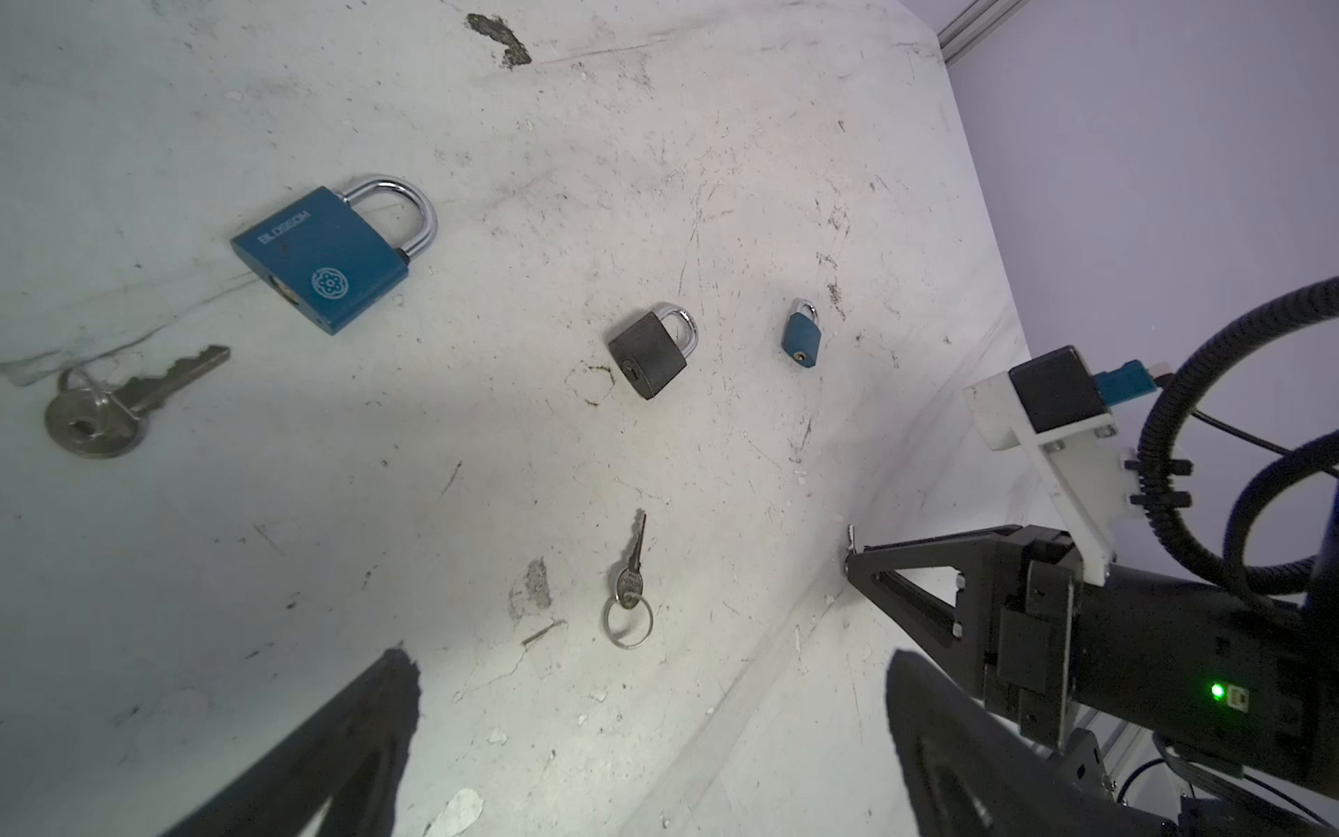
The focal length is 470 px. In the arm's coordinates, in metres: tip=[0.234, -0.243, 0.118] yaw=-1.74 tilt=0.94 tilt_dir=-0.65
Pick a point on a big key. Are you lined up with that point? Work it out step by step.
Big key: pixel (109, 405)
Spot straight below the gripper: (504, 642)
Gap right in the picture ≈ -0.118 m
Gap up in the picture ≈ 0.063 m
Picture right, in the arm's axes = (cos(yaw), sin(yaw)) = (cos(-1.74), sin(-1.74)) = (-0.168, -0.986)
Picture up, in the arm's axes = (-sin(yaw), cos(yaw)) = (0.986, -0.168)
Move = gap right · picture right + gap up · picture up = -0.118 · (-0.168, -0.986) + 0.063 · (0.986, -0.168) = (0.082, 0.106) m
Target = tip + move = (0.234, -0.243) + (0.082, 0.106) = (0.316, -0.137) m
Length of the move = √(0.082² + 0.106²) = 0.134 m
Lined up (within 0.02 m)? 0.134 ≥ 0.02, so no
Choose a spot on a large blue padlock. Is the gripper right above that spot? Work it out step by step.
Large blue padlock: pixel (330, 253)
Spot straight below the gripper: (504, 642)
Gap right in the picture ≈ -0.076 m
Gap up in the picture ≈ 0.117 m
Picture right, in the arm's axes = (cos(yaw), sin(yaw)) = (cos(-1.74), sin(-1.74)) = (-0.168, -0.986)
Picture up, in the arm's axes = (-sin(yaw), cos(yaw)) = (0.986, -0.168)
Move = gap right · picture right + gap up · picture up = -0.076 · (-0.168, -0.986) + 0.117 · (0.986, -0.168) = (0.128, 0.055) m
Target = tip + move = (0.234, -0.243) + (0.128, 0.055) = (0.362, -0.188) m
Length of the move = √(0.128² + 0.055²) = 0.139 m
Lined up (within 0.02 m)? 0.139 ≥ 0.02, so no
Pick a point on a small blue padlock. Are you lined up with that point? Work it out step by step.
Small blue padlock: pixel (800, 340)
Spot straight below the gripper: (504, 642)
Gap right in the picture ≈ 0.165 m
Gap up in the picture ≈ 0.155 m
Picture right, in the arm's axes = (cos(yaw), sin(yaw)) = (cos(-1.74), sin(-1.74)) = (-0.168, -0.986)
Picture up, in the arm's axes = (-sin(yaw), cos(yaw)) = (0.986, -0.168)
Move = gap right · picture right + gap up · picture up = 0.165 · (-0.168, -0.986) + 0.155 · (0.986, -0.168) = (0.125, -0.189) m
Target = tip + move = (0.234, -0.243) + (0.125, -0.189) = (0.359, -0.432) m
Length of the move = √(0.125² + (-0.189)²) = 0.227 m
Lined up (within 0.02 m)? 0.227 ≥ 0.02, so no
